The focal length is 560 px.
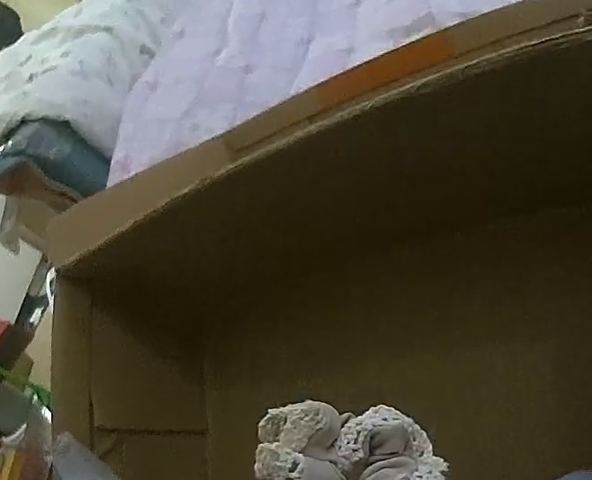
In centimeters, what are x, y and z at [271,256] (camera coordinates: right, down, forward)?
(-1.2, 0.8, 27.1)

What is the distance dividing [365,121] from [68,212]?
0.194 metres

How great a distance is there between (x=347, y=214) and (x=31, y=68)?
25.65 inches

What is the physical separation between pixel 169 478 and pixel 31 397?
1616 millimetres

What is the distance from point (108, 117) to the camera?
62.7 centimetres

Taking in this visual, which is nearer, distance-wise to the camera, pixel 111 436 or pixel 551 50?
pixel 551 50

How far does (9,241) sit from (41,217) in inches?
3.63

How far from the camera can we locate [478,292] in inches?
8.98

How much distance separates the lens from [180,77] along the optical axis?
666mm

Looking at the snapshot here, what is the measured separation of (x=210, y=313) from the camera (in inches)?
13.19

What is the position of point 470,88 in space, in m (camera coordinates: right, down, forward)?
(0.048, -0.045, 0.148)

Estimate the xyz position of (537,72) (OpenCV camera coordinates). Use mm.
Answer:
(64, -49, 138)

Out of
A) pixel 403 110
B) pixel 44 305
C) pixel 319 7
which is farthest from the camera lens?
pixel 44 305

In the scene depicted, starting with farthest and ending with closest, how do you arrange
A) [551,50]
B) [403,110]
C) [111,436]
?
[111,436] → [403,110] → [551,50]

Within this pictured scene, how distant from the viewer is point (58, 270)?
0.266 metres

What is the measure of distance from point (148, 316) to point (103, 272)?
0.047 m

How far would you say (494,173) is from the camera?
0.193 m

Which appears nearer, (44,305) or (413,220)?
(413,220)

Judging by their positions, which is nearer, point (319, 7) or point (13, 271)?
point (319, 7)

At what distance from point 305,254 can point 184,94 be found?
1.427 feet

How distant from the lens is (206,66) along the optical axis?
66.8 centimetres

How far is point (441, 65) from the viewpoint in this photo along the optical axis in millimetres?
315

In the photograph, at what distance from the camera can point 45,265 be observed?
2678 mm
